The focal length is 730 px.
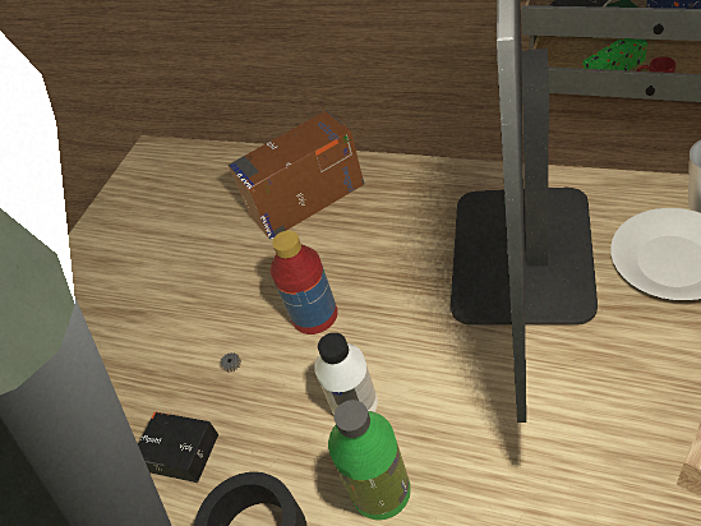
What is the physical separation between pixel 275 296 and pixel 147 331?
0.17 meters

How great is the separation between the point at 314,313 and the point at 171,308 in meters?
0.22

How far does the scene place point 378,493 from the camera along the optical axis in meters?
0.68

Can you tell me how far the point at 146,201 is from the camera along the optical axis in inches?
44.38

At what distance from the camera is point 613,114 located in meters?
2.38

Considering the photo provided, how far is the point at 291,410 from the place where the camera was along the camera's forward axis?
0.83 meters

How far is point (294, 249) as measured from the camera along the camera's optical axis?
806mm

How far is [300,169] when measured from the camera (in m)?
0.97

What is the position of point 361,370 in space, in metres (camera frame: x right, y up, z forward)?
(0.012, -0.111, 0.749)

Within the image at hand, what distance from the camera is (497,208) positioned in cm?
95.8

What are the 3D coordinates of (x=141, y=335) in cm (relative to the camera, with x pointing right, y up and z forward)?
(-27.2, -9.4, 95.1)

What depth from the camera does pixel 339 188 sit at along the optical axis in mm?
1030

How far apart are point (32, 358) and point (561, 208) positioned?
798 millimetres

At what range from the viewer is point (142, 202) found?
44.37 inches

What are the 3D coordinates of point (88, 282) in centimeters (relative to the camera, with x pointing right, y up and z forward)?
(-36.9, -2.8, 103.4)

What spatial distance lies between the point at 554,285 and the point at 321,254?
1.017ft

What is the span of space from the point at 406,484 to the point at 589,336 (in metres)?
0.27
